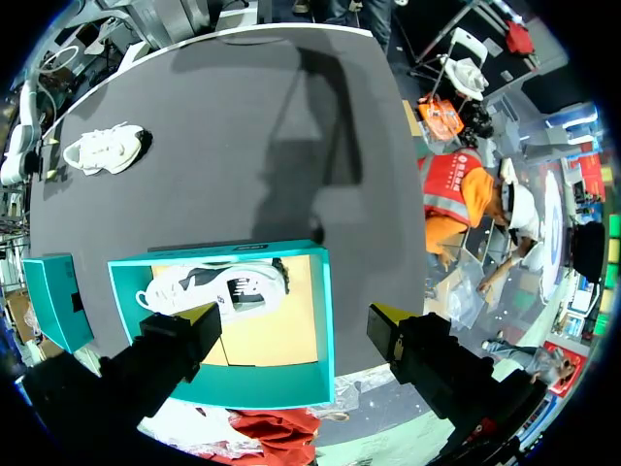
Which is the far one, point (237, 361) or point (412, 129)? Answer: Point (412, 129)
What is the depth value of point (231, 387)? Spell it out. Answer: Thirty-two centimetres
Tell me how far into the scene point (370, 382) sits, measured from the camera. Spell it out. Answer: One hundred eight centimetres
